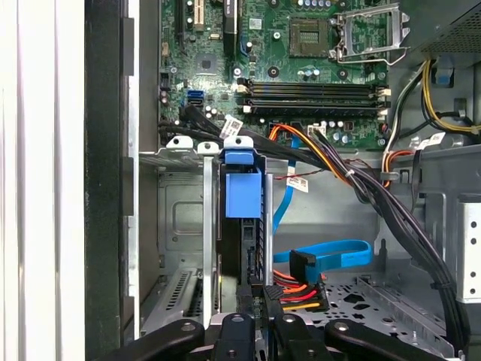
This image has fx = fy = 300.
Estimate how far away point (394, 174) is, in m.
0.294
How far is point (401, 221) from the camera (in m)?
0.227
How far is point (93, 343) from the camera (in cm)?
15.6
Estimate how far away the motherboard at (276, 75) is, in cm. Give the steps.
Real size ≈ 24.4 cm
Edges: (159, 75), (387, 75)
Apparent size = 387 - 159 = 228 px
Depth = focal length · real size / apparent size = 300 · 24.4 / 228 = 32.1 cm
